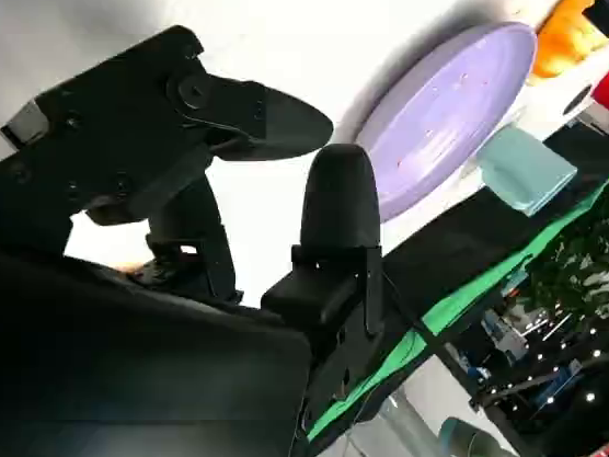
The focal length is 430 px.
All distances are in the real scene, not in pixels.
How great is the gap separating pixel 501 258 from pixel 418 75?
799 mm

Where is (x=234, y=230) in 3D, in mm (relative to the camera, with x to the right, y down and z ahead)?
(-49, 2, 305)

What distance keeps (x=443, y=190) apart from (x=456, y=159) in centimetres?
14.3

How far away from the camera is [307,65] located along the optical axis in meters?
0.221

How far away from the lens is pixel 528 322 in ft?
15.513

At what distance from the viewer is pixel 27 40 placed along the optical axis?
0.135m

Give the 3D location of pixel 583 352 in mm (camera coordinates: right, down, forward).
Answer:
(3056, 1362, 4559)

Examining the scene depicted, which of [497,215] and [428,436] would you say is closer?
[497,215]

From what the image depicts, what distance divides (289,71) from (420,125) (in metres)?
0.171

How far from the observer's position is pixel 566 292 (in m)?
4.175

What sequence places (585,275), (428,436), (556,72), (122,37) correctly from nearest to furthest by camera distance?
(122,37) < (556,72) < (428,436) < (585,275)

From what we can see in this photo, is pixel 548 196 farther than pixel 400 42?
Yes

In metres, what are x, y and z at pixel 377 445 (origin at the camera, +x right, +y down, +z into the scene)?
(0.287, 0.857, 1.670)

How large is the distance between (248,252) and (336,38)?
18.2 centimetres

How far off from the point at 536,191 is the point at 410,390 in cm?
140.5

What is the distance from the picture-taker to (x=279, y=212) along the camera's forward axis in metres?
0.327

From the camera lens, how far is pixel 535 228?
97.5 cm

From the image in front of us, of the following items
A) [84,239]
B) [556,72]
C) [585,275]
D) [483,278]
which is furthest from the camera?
[585,275]

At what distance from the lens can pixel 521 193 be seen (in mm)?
495

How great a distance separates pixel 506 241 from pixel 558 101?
1.405 ft

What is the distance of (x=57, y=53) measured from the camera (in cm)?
14.3

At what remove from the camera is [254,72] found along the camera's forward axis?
0.666 feet

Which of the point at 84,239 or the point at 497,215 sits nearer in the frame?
the point at 84,239
